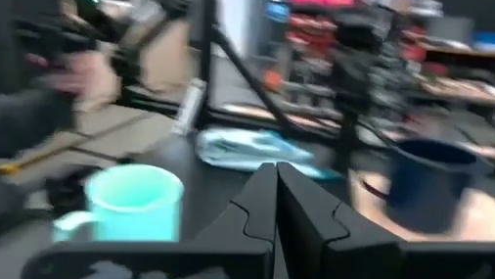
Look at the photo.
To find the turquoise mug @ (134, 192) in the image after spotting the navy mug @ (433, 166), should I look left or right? left
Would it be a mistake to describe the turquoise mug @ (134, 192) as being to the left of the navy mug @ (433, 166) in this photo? no
